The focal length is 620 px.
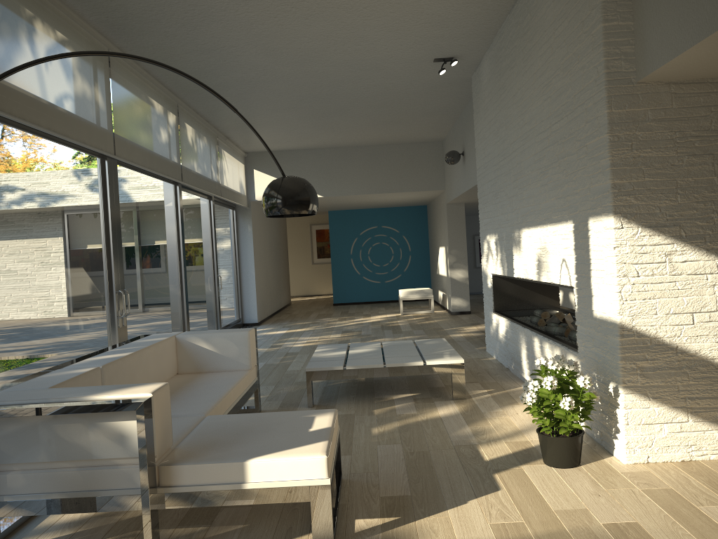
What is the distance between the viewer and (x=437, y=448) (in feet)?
11.9

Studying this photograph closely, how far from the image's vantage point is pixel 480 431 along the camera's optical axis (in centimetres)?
393

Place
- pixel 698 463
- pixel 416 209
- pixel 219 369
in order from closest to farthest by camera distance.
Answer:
pixel 698 463 → pixel 219 369 → pixel 416 209

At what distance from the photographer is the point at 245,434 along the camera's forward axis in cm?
282

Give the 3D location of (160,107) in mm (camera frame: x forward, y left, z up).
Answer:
(6449, 2062, 1601)

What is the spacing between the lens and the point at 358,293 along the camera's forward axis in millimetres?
14372

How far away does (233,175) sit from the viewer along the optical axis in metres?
9.91

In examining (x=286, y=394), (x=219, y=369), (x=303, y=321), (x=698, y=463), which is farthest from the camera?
(x=303, y=321)

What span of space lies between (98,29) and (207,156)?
11.3 ft

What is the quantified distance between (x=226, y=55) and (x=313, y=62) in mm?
852

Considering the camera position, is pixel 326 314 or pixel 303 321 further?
pixel 326 314

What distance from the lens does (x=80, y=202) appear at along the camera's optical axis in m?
4.68

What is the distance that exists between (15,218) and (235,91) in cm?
362

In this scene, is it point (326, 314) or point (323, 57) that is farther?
point (326, 314)

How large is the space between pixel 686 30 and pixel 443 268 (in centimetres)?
923

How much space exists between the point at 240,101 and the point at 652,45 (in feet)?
17.4

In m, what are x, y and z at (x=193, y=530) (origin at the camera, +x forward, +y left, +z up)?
(2.70, 0.72, -1.17)

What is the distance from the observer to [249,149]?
1065 cm

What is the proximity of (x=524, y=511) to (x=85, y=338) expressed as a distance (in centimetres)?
340

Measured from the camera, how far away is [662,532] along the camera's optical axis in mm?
2443

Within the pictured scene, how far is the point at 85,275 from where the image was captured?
4.69m

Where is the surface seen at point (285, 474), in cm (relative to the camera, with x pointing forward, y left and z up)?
(246, 29, -84)

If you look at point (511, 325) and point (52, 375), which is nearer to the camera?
point (52, 375)
